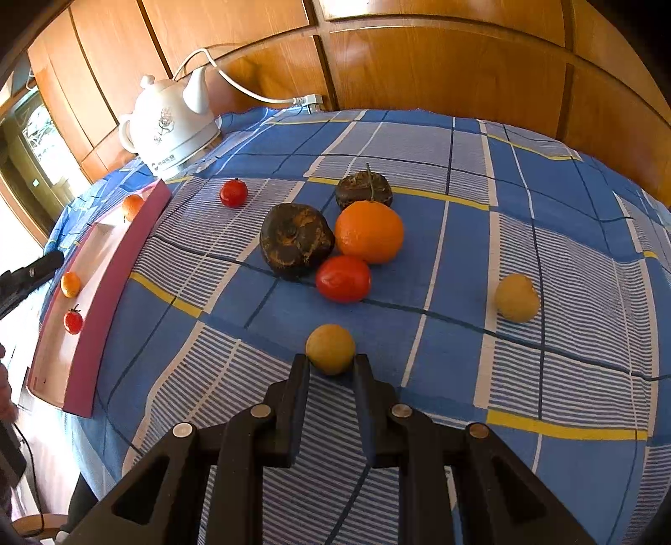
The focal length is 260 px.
### If you packed items into a bag while scanning the picture left to right, would the small yellow fruit located at (330,347) go in after the kettle? Format: JSON
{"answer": "yes"}

### If air were blown at the lone tomato located at (234,193) from the outside inward toward the photo's middle, which way would the lone tomato located at (234,193) be pushed, right or left? Format: JSON
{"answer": "right"}

### If a plate must go to the left of both the small yellow fruit located at (330,347) and the kettle in the image, which one must it go beside, the kettle or the small yellow fruit located at (330,347)? Format: JSON
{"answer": "the kettle"}

### In standard image coordinates, where y grows downward, which of the small yellow fruit located at (330,347) or the kettle has the smaller y value? Format: JSON
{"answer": "the kettle"}

### In a depth image where larger numbers mean farther from the camera, which would have the smaller value, the small yellow fruit located at (330,347) or the kettle? Format: JSON
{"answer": "the small yellow fruit"}

